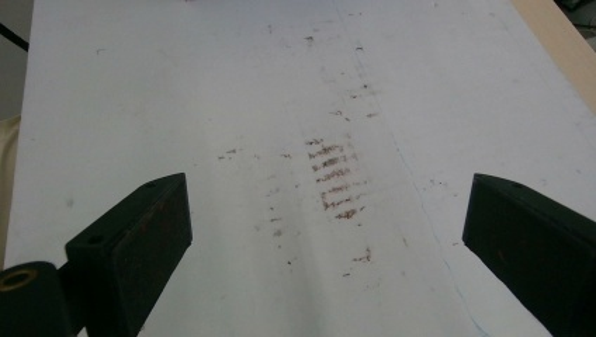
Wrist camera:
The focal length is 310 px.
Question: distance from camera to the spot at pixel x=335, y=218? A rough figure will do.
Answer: 9 in

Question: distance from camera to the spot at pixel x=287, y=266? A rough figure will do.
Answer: 9 in

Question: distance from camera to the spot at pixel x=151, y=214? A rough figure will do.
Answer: 3 in

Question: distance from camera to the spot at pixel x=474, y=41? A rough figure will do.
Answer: 13 in

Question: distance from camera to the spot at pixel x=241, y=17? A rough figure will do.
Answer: 12 in

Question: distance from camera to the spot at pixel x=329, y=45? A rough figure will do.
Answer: 12 in

